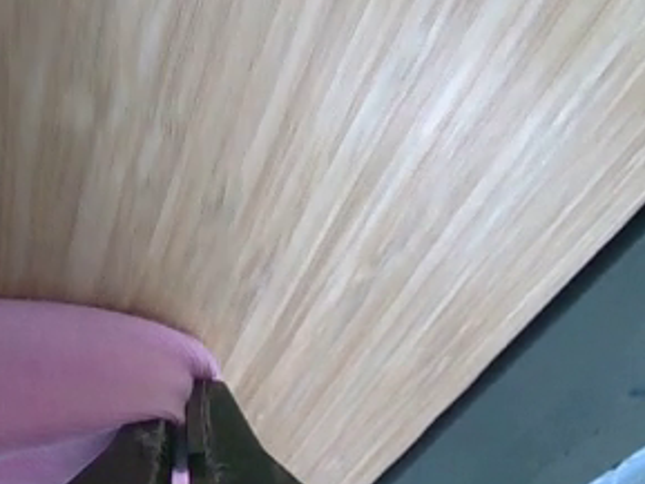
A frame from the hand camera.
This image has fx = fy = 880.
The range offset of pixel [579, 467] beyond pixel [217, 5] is 21.4 centimeters.
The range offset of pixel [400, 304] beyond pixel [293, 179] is 4.4 centimeters.
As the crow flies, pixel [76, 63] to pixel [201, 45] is 1.3 centimeters.
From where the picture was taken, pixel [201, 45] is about 9.3 centimeters away.
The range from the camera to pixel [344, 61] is 10.4 centimeters.
